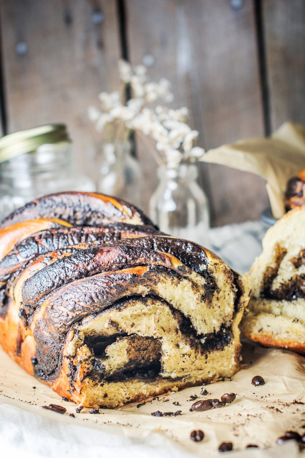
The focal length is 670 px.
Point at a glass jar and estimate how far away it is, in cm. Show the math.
Pixel: (180, 204)
Edges: (169, 168), (193, 241)
Size in pixels = √((193 - 169)² + (241 - 168)²) = 77 px
Actual size ≈ 7.7 cm
Distance from the camera = focal length × actual size / size in pixels = 670 × 7.7 / 77 = 67.0 cm
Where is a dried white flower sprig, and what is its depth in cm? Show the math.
Pixel: (146, 117)
Edges: (101, 92), (200, 156)
Size in pixels = √((200 - 101)² + (156 - 92)²) = 118 px
Actual size ≈ 12.9 cm
Distance from the camera = focal length × actual size / size in pixels = 670 × 12.9 / 118 = 73.2 cm
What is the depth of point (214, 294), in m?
0.491
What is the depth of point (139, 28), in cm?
78.1
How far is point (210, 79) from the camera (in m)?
0.799
